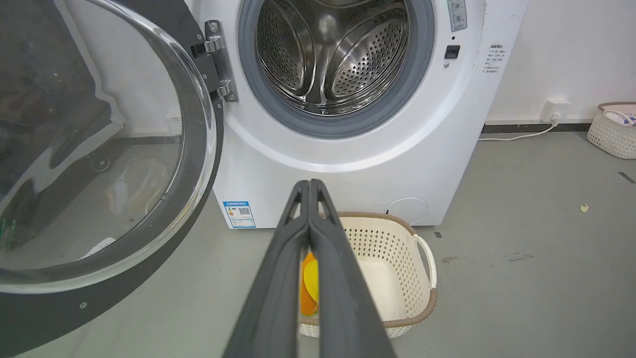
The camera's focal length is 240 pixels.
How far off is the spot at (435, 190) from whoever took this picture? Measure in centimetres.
approximately 58.5 centimetres
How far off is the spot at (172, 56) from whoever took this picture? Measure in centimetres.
approximately 25.9 centimetres
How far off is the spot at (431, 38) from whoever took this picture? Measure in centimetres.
approximately 39.7 centimetres
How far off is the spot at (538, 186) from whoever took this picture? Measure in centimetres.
approximately 80.0 centimetres
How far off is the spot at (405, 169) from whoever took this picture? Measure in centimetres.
approximately 54.7 centimetres
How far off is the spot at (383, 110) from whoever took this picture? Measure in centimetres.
approximately 48.1 centimetres
